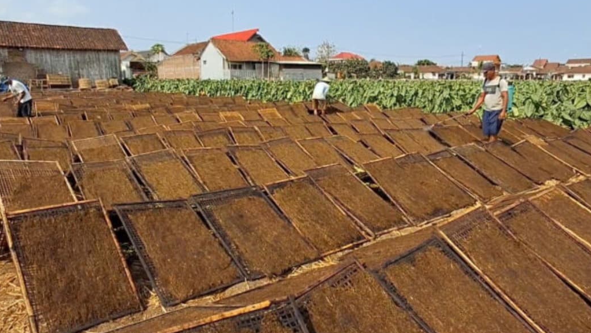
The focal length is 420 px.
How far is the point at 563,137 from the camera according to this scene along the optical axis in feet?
26.5

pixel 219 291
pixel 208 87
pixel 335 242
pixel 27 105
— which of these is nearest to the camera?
pixel 219 291

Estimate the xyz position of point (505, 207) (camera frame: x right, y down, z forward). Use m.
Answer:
(1.93, 0.37, 3.93)

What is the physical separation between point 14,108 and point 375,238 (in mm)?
10841

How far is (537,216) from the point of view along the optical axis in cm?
387

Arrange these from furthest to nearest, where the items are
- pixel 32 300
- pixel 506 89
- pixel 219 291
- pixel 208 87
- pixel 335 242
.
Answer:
pixel 208 87
pixel 506 89
pixel 335 242
pixel 219 291
pixel 32 300

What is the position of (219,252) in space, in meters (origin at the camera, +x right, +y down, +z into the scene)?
(-0.62, 0.70, 3.43)

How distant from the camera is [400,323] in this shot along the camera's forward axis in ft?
8.03

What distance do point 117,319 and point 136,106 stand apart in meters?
11.2

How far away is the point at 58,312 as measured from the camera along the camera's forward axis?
269cm

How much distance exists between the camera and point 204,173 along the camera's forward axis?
16.5 feet

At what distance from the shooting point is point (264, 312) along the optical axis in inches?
86.6

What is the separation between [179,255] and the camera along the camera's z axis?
330 cm

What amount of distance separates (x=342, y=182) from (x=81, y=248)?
9.04 ft

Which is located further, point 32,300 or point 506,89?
point 506,89

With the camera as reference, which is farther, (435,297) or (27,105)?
(27,105)

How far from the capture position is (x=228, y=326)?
208cm

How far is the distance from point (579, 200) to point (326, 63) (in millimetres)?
57289

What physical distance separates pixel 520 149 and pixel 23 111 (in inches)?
429

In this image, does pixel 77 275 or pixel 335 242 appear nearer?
pixel 77 275

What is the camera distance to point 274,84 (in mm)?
22305

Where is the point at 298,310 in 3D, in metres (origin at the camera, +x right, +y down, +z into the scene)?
(0.02, 0.78, 2.29)

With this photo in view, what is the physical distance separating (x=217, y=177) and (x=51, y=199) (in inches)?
69.1
